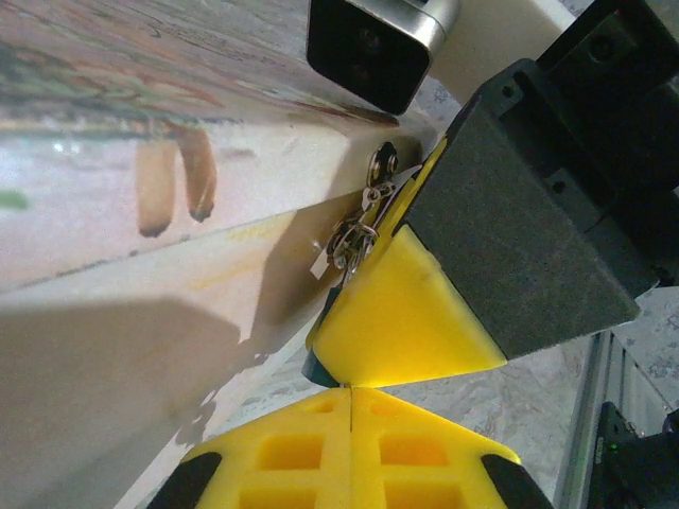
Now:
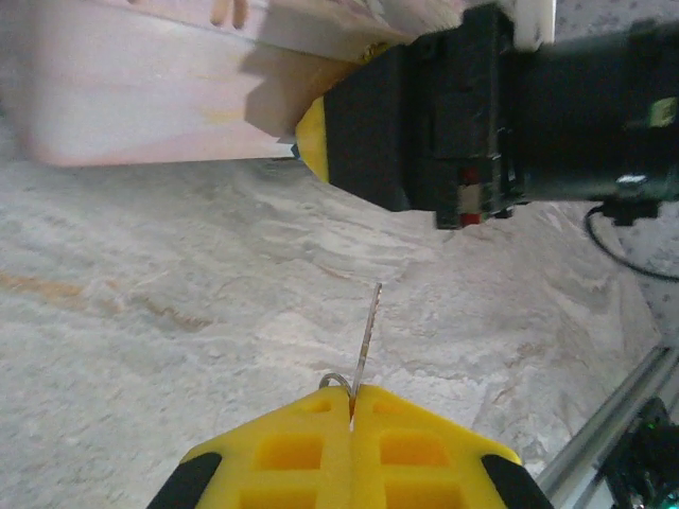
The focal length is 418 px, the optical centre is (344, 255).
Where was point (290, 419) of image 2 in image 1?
on the gripper
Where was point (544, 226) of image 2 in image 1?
hidden
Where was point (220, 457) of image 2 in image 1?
on the gripper
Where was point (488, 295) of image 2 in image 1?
[419, 396]
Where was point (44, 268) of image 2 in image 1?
out of view
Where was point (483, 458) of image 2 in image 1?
on the gripper
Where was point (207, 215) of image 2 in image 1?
out of view
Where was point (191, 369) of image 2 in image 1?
out of view
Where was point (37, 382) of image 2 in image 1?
out of view
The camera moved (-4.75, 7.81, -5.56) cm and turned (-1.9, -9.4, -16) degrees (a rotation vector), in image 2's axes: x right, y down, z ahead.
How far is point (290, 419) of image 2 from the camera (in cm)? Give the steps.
Match in image 1: it moves with the camera, so can't triangulate
Depth ≈ 7.5 cm
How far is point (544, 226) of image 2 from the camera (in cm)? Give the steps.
Match in image 1: hidden, so can't triangulate
Depth ≈ 48.5 cm
